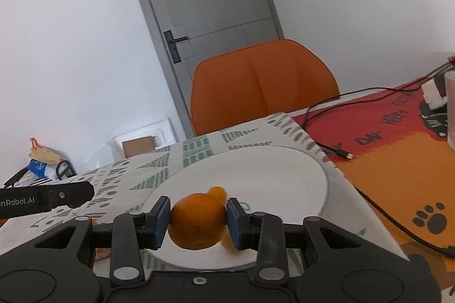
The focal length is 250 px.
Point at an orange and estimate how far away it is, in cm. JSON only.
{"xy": [197, 221], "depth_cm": 11.7}
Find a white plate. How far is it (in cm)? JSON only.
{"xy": [292, 175], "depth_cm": 26.6}
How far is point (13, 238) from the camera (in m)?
0.35
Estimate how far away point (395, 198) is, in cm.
20.0
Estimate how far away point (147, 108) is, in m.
1.74
